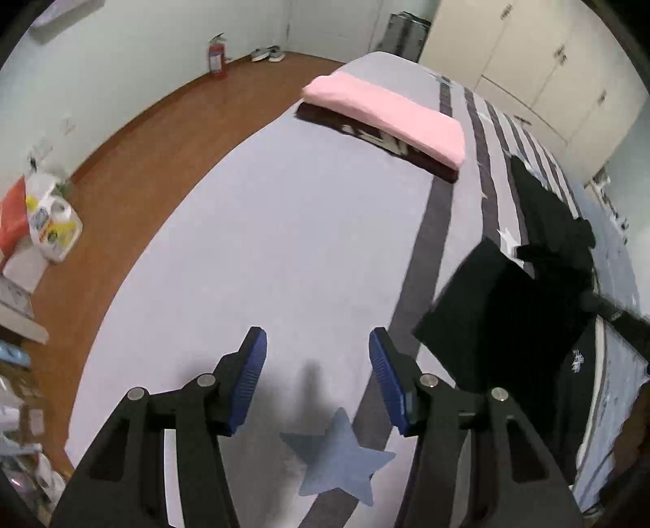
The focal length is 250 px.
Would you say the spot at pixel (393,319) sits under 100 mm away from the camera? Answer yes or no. No
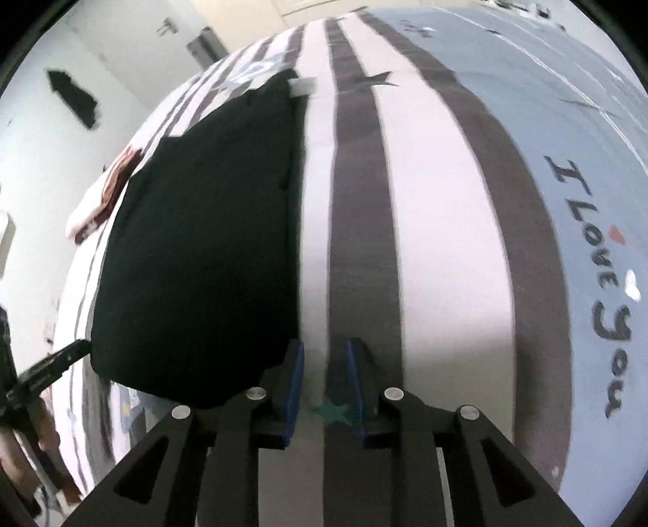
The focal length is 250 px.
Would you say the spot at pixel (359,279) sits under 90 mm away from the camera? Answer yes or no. No
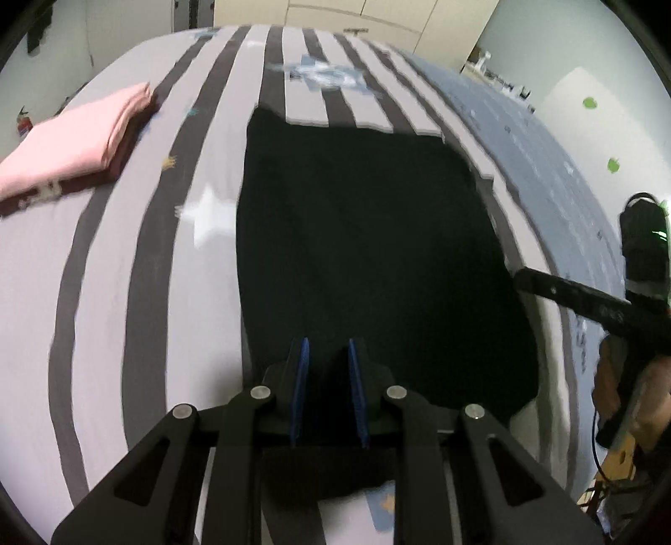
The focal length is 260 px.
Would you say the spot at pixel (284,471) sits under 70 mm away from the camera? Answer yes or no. No
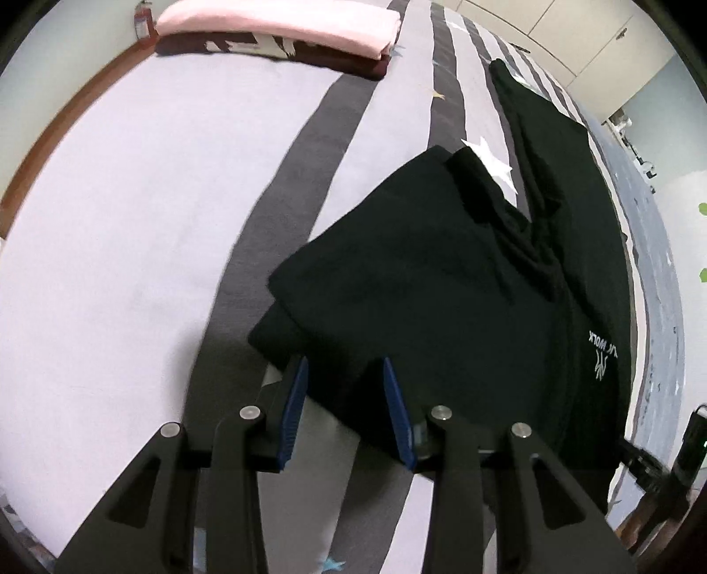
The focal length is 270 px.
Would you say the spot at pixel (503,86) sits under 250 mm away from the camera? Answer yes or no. No
